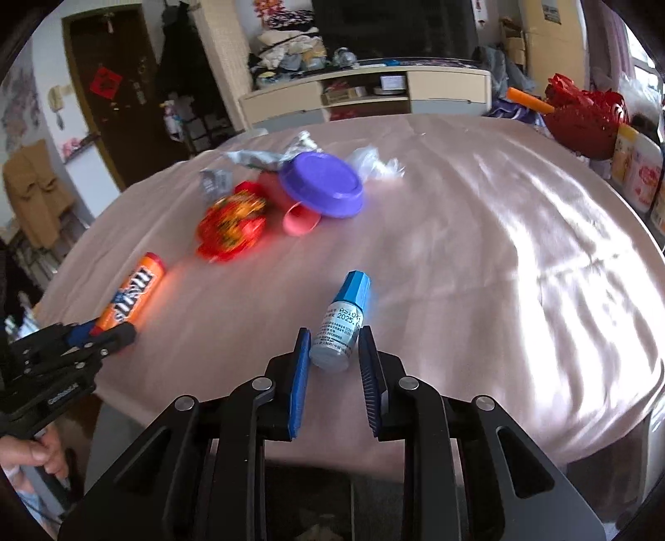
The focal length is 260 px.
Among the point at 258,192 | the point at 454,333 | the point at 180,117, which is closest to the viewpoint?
the point at 454,333

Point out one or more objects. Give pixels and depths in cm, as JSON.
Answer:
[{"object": "purple lid", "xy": [320, 189], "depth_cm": 18.1}, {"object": "round table", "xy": [519, 233], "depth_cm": 15.4}, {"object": "small bottle", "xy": [341, 329], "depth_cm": 11.3}, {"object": "wrinkled silver foil bag", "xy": [254, 158], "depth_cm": 22.5}, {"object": "pink cup", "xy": [299, 221], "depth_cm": 19.9}]

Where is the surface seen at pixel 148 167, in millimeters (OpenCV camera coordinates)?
(-1617, -933, 1675)

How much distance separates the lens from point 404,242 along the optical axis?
171mm

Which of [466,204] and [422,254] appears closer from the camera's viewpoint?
[422,254]

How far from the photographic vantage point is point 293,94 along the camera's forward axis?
1.190m

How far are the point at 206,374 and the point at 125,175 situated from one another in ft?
7.270

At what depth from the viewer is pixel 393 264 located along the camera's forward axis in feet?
0.526

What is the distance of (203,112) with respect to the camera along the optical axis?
5.102 ft

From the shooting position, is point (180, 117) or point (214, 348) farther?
point (180, 117)

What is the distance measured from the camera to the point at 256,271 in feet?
0.594

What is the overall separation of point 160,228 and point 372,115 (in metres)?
1.480

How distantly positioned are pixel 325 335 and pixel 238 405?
0.179 feet

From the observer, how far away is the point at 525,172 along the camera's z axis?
0.689 feet

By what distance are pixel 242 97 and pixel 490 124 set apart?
1.432 m

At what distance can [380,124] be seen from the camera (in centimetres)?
38.3

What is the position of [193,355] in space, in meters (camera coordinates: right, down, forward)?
(-0.088, 0.052, 0.140)

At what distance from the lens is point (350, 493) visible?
0.260ft
